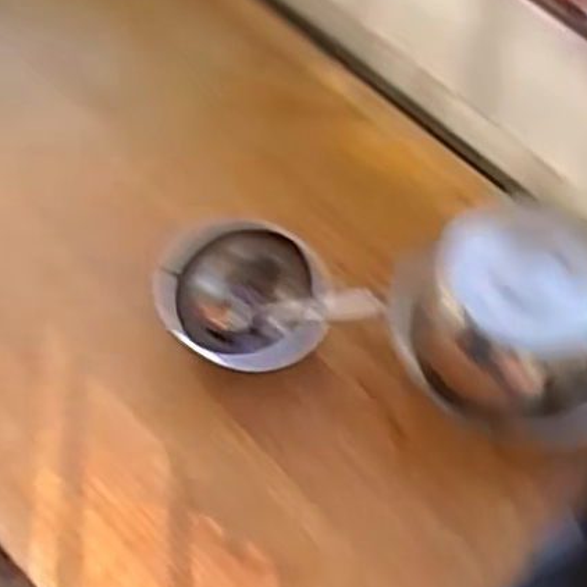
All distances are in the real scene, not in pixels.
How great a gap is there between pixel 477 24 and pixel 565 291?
0.691 feet

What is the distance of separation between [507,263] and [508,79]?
156mm

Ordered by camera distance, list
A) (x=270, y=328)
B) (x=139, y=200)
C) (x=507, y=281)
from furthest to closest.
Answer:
(x=139, y=200)
(x=270, y=328)
(x=507, y=281)

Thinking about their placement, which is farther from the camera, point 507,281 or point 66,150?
point 66,150

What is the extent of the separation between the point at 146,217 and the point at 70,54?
19.9 centimetres

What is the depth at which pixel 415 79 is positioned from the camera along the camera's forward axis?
2.785ft

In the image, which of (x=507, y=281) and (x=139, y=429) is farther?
(x=139, y=429)

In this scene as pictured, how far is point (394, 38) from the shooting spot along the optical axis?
2.692 ft

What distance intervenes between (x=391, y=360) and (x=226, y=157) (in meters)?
0.255

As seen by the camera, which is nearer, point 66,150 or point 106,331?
point 106,331

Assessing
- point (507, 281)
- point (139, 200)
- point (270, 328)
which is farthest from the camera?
point (139, 200)

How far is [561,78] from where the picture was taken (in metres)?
0.708

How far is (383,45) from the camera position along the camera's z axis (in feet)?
2.757

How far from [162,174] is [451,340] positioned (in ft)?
1.078

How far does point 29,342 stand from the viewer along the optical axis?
79.3cm

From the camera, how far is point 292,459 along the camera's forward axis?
0.781 meters

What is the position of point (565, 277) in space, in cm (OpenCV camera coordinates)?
(19.4, -1.1, 70.2)

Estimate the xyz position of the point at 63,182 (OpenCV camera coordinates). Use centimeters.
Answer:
(-21.1, -10.2, 88.2)

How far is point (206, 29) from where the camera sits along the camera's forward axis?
942 mm

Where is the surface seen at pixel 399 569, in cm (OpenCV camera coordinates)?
(8.1, 21.1, 74.1)

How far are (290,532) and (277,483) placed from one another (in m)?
0.040

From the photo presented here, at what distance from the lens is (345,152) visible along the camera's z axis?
2.945 feet

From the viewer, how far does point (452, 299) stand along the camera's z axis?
2.331ft
